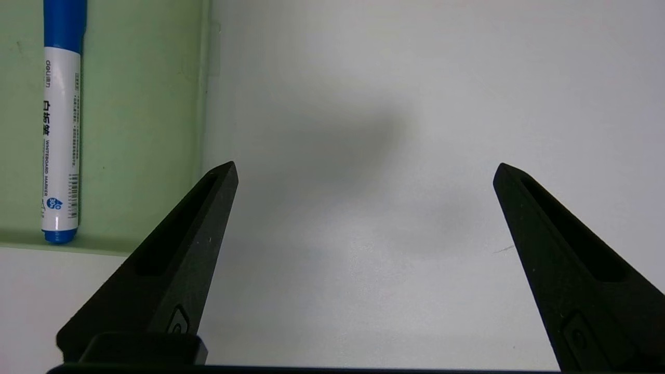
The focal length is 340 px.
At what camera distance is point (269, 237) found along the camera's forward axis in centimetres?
21.3

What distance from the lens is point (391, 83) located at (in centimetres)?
21.4

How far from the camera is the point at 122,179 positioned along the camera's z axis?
0.668ft

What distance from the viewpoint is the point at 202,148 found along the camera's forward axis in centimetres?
20.7

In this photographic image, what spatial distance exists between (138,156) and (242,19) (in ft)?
0.343

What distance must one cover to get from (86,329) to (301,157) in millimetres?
157

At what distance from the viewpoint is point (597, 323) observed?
0.073 meters

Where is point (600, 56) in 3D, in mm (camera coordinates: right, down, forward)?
(176, -90, 222)

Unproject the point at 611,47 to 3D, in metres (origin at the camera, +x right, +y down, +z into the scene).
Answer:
(0.183, -0.096, 0.223)

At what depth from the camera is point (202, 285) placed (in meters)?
0.095

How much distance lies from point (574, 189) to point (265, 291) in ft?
0.706

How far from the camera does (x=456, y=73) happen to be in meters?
0.216

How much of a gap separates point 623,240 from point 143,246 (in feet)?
0.933

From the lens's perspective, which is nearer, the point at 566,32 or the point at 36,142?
the point at 36,142

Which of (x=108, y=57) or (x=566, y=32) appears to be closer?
(x=108, y=57)

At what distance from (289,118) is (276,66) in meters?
0.033

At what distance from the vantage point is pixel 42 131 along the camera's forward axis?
0.199m

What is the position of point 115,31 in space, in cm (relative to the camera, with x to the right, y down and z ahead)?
(-13.0, -9.4, 19.8)

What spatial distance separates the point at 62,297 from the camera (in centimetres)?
20.7

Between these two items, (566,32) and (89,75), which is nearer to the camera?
(89,75)
